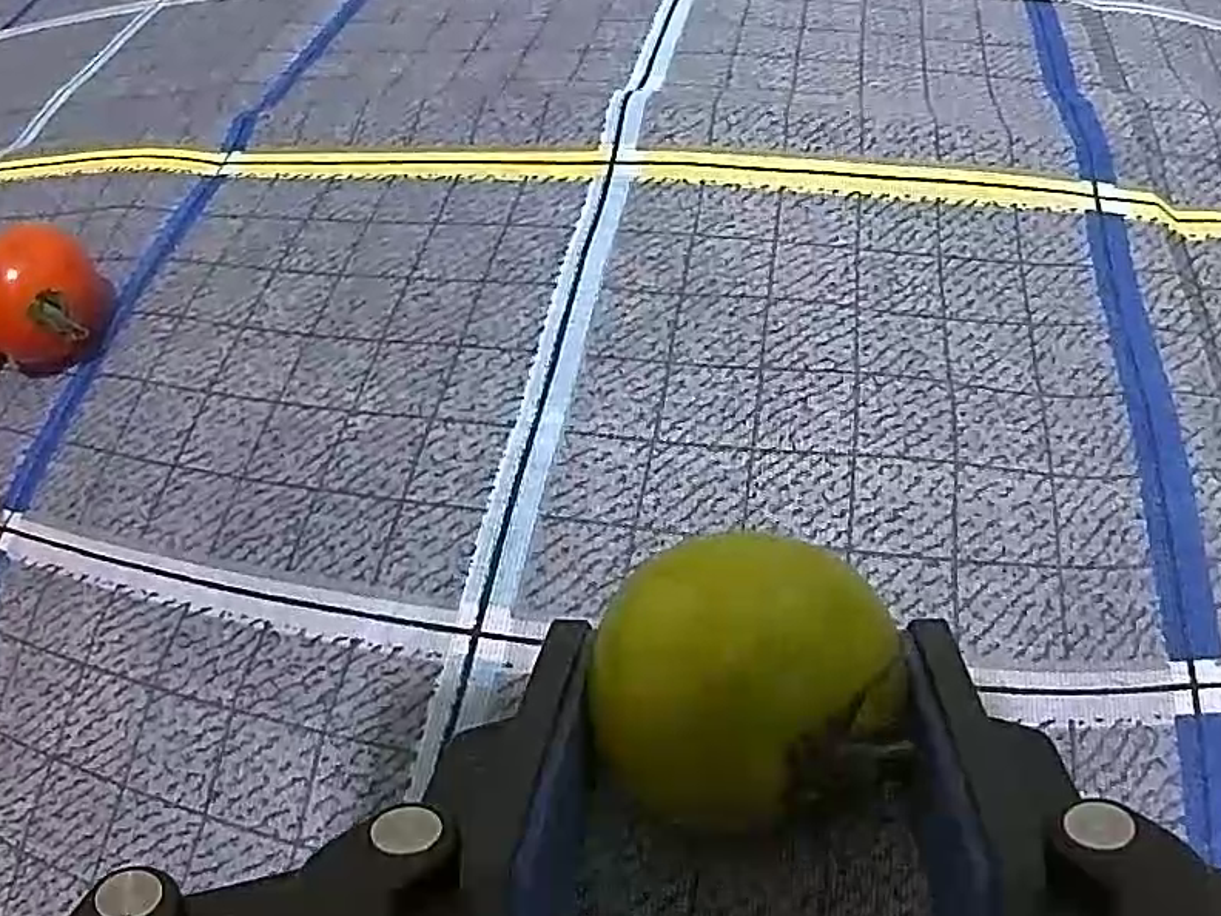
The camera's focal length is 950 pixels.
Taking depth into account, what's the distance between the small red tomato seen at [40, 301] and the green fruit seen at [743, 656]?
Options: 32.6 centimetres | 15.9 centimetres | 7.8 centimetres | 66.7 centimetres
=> 15.9 centimetres
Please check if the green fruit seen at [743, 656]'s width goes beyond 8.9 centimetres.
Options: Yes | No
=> No
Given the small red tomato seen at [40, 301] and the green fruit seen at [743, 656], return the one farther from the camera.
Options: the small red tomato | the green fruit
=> the small red tomato
